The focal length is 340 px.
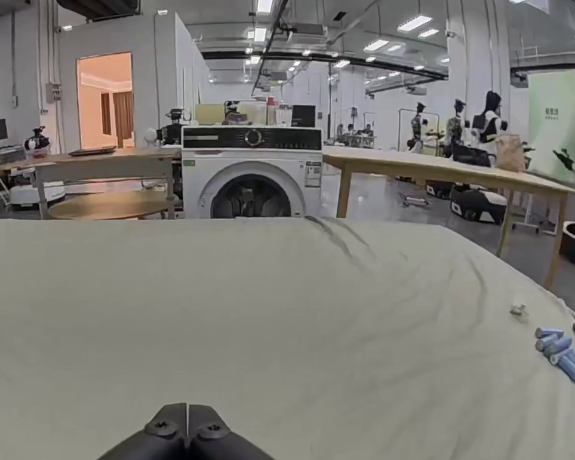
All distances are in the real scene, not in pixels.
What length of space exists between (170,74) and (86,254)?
19.749 feet

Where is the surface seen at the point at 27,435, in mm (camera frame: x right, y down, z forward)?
(-229, 194, 208)

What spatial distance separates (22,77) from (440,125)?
8.020 m

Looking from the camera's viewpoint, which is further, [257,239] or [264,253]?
[257,239]

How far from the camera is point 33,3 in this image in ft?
13.133

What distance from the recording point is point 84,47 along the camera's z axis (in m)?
5.067

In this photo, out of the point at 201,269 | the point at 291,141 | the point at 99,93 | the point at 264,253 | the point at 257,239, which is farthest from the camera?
the point at 99,93

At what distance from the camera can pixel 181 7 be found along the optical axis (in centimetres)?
761.3

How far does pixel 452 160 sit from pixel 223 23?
8177 mm

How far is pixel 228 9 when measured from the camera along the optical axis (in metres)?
7.896

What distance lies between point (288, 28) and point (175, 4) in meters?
3.083

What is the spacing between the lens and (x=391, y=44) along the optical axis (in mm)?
7818

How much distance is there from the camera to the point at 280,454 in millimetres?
261

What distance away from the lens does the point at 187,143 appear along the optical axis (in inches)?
52.31

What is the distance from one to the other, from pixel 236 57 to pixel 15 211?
641.4 centimetres

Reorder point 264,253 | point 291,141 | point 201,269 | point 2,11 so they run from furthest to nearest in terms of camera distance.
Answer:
point 2,11 > point 291,141 > point 264,253 > point 201,269

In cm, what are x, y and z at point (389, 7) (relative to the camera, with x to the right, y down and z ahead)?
(296.3, -557.3, 749.2)

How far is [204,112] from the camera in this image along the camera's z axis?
23.407 feet

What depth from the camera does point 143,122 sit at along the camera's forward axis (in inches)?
226.65

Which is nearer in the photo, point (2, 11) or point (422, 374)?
point (422, 374)

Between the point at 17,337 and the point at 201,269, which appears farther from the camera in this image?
the point at 201,269

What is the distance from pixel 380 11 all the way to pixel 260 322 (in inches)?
374.64

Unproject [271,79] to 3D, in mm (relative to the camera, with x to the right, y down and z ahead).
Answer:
(-213, -3697, 7951)
